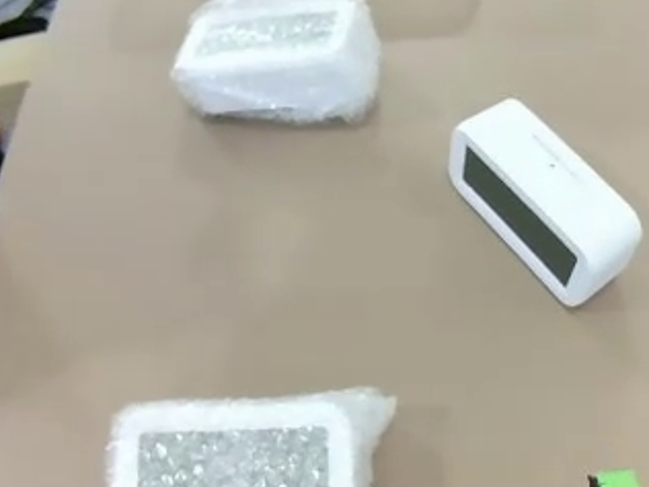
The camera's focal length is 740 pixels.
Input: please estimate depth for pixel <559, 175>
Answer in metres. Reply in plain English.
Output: The distance from the camera to pixel <559, 175> is 0.447 m.
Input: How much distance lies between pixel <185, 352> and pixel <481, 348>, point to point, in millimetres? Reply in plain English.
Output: Measured point to point, pixel <185, 352> and pixel <481, 348> are 198 mm apart.
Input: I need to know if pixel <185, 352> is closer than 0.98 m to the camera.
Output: Yes.
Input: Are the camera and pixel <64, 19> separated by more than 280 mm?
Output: Yes.
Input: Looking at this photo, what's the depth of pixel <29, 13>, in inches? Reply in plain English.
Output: Pixel <29, 13> is at a depth of 81.0 in.
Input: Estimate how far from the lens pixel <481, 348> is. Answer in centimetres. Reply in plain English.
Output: From the viewpoint of this photo, pixel <481, 348> is 47.2 cm away.
